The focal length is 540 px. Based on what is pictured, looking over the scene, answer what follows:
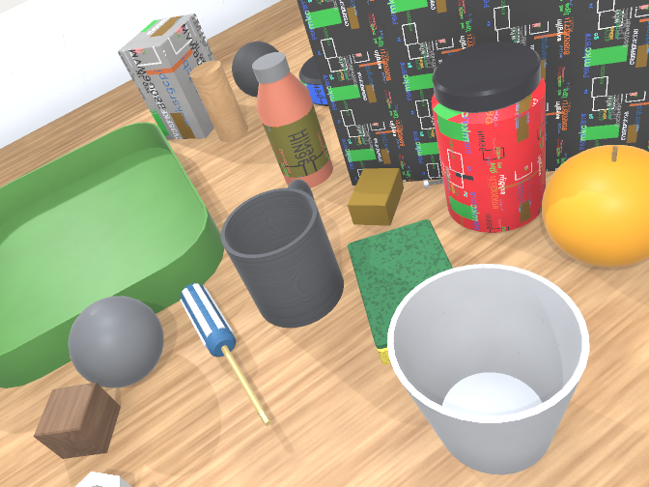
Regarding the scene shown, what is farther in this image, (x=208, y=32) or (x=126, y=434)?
(x=208, y=32)

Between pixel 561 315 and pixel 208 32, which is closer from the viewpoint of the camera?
pixel 561 315

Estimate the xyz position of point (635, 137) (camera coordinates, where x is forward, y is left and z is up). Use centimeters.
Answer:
(41.1, -23.2, 7.9)

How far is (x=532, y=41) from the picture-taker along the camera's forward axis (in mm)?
376

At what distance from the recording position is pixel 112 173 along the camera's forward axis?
25.58 inches

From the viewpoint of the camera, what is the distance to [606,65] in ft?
1.24

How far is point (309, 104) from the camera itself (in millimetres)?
479

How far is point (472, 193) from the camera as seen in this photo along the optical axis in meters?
0.39

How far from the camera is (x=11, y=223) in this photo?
0.63m

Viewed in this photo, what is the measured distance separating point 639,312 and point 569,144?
149 millimetres

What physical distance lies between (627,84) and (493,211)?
0.409ft

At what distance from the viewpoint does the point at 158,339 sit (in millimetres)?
388

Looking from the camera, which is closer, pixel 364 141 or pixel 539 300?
pixel 539 300

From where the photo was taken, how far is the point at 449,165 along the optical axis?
0.39 metres

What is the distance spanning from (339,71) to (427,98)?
7.2 centimetres

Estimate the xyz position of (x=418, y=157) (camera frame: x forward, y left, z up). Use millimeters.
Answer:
(466, -81, 74)

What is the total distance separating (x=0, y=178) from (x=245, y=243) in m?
0.52
